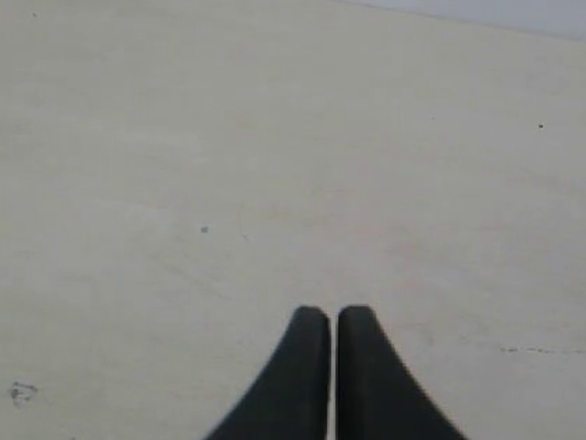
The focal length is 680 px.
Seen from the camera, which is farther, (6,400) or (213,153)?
(213,153)

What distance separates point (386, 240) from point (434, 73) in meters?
0.221

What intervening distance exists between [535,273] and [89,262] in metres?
0.242

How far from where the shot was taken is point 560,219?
1.371 feet

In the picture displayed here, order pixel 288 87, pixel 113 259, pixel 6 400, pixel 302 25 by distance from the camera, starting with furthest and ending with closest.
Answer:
pixel 302 25 → pixel 288 87 → pixel 113 259 → pixel 6 400

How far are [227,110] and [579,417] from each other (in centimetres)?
30.5

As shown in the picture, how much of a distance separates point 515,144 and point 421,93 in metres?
0.089

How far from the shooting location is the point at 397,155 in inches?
18.20

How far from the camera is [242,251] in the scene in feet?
1.256

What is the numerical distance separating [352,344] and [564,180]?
39.1 cm

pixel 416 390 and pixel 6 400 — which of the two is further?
pixel 6 400

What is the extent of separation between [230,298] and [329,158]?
0.459 ft

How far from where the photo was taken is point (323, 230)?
15.75 inches

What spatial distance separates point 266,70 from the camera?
0.546 metres

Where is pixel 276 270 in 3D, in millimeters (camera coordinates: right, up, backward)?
(-9, -27, -373)

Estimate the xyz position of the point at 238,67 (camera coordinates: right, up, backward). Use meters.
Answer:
(-0.044, 0.122, -0.548)

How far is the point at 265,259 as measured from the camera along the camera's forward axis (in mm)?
379

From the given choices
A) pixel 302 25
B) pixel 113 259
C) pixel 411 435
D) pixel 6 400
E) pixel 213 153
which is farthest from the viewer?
pixel 302 25

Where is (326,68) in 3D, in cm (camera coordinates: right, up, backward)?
(2.7, 12.4, -55.4)

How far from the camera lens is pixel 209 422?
30.3 centimetres

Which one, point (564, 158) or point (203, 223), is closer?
point (203, 223)

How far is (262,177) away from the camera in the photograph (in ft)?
1.430

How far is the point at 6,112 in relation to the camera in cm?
47.8
